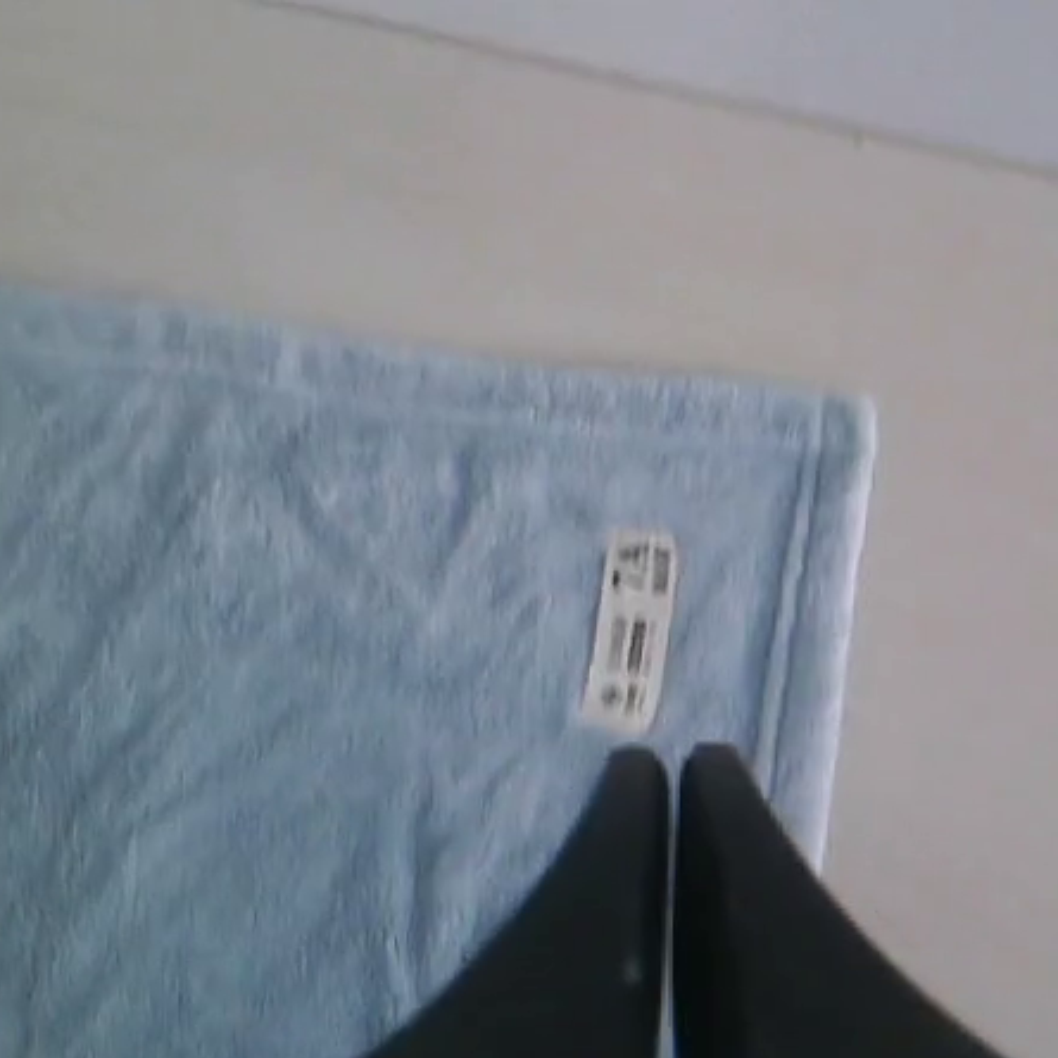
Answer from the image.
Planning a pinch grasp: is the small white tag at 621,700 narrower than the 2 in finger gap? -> yep
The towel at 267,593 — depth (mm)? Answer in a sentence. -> The z-distance from the camera to the towel at 267,593 is 333 mm.
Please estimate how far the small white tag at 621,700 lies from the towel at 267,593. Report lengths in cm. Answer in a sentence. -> The towel at 267,593 lies at a distance from the small white tag at 621,700 of about 10.5 cm.
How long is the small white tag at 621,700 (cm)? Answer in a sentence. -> The true length of the small white tag at 621,700, not its pixel size, is 5.8 cm.
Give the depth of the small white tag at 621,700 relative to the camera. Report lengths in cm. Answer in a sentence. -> The camera sees the small white tag at 621,700 at a depth of 33.0 cm.
